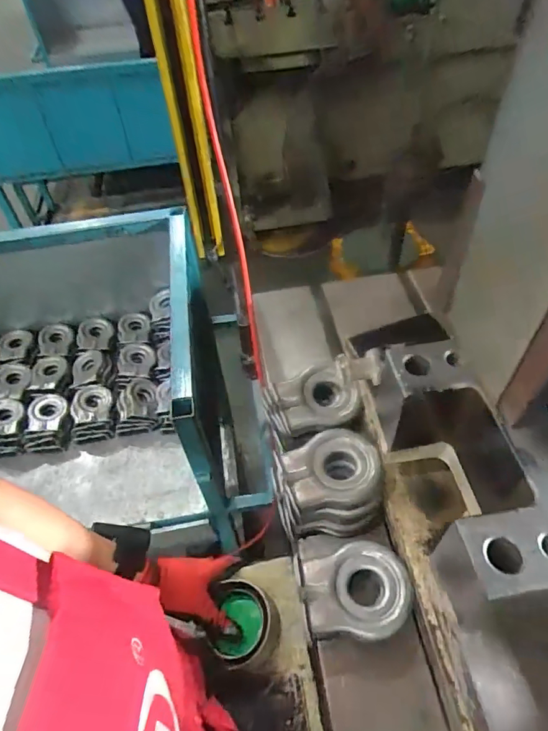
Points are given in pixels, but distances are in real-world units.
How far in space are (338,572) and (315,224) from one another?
2.364 meters

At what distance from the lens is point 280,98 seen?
2.156 meters

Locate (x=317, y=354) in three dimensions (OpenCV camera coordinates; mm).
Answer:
(81, -21, 865)

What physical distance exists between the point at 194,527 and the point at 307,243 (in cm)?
202.4

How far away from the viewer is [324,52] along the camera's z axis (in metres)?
2.026

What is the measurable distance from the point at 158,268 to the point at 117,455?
0.481 metres

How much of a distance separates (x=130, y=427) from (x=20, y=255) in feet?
1.688

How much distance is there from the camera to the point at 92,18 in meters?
1.948

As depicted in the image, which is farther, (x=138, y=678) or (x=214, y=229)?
(x=214, y=229)

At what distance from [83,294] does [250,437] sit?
90.3cm

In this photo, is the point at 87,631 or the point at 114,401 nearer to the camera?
the point at 87,631

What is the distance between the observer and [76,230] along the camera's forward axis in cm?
105.5

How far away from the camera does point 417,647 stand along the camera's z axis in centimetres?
49.8

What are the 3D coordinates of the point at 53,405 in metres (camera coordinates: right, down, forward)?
(-0.545, 0.099, 1.149)

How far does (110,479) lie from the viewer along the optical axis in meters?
1.121

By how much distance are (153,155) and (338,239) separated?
3.852 ft

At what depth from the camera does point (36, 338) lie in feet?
4.208

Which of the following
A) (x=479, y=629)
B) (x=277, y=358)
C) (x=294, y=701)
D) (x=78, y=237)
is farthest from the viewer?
(x=78, y=237)

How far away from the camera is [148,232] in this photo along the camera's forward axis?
1.108 m

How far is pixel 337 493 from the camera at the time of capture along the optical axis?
539 mm

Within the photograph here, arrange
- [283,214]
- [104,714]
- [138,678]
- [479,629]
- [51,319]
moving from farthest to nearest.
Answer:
[283,214] → [51,319] → [479,629] → [138,678] → [104,714]

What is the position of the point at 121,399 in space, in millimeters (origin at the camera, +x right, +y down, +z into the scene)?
(-384, 87, 1174)
